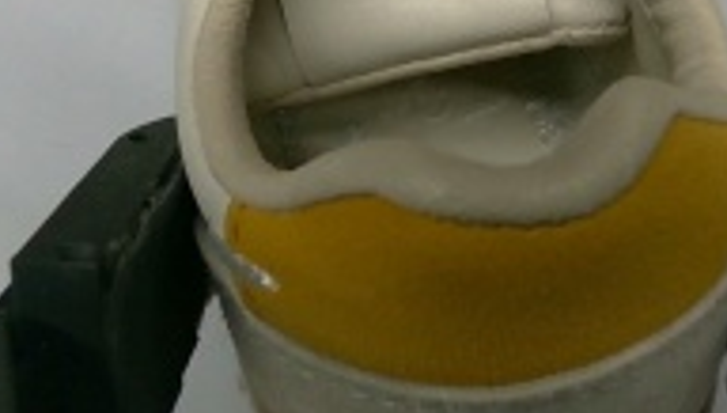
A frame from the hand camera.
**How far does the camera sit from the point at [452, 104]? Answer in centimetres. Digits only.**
8.7

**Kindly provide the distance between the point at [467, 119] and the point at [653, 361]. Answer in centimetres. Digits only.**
3.3

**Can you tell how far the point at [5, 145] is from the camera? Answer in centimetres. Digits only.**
14.8

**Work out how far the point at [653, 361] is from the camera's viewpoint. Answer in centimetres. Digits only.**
6.6

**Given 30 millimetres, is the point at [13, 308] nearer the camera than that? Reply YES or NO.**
NO

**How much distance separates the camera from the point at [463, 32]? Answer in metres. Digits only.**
0.079

